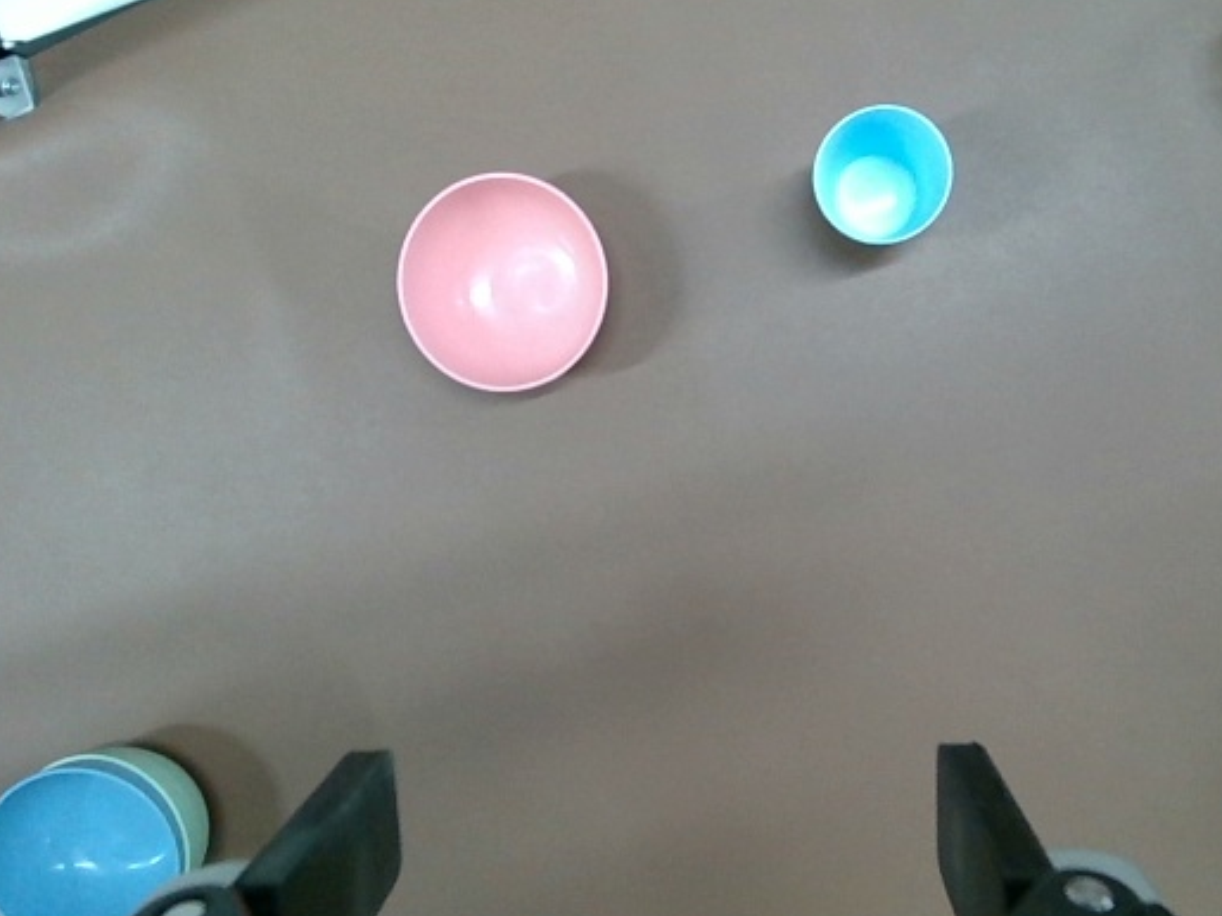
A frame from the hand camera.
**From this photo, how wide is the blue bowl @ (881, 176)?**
approx. 8.2 cm

